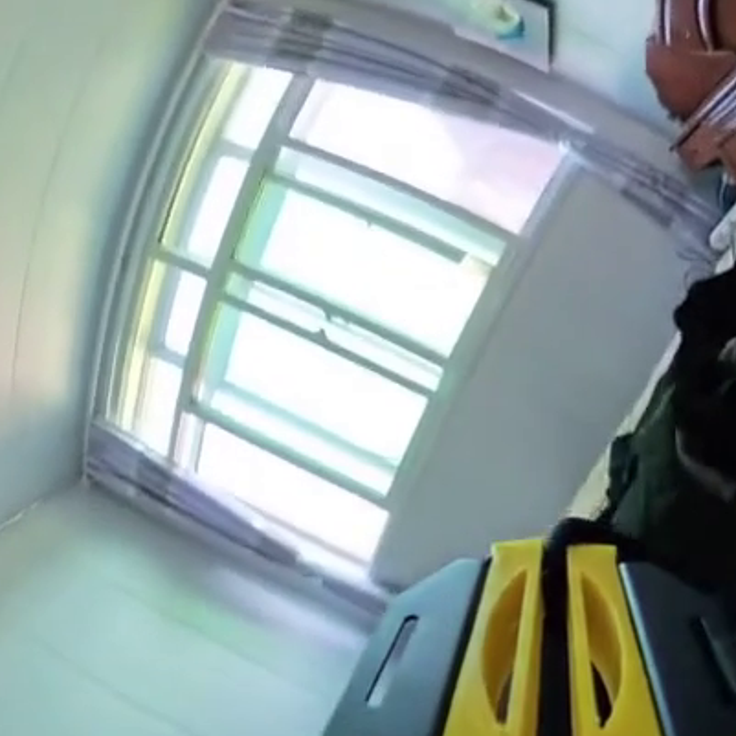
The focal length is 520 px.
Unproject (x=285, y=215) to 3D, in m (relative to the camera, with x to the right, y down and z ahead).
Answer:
(-0.484, -0.850, 3.013)

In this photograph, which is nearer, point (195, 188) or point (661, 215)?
point (661, 215)

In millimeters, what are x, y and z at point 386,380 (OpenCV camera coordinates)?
(100, 70, 2953)

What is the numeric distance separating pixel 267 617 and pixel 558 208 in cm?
273.6

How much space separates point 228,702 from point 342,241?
96.12 inches

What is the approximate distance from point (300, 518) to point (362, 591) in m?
0.649

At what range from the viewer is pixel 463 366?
2682mm

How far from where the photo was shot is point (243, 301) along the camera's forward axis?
317.0 centimetres

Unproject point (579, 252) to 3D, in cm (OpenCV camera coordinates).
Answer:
(94.9, -60.0, 239.9)

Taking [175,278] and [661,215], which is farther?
[175,278]

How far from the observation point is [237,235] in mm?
3090

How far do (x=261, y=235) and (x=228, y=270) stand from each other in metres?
0.272

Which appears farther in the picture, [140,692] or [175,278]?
[175,278]

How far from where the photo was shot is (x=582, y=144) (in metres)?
2.311

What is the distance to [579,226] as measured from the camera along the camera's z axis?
2390 mm

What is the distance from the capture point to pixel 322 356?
3.084m

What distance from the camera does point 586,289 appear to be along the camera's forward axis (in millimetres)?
2397

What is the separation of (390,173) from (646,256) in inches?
52.75

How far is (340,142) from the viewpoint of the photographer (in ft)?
9.244

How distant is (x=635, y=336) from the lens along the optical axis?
2.322 meters

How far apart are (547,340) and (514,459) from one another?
637 millimetres
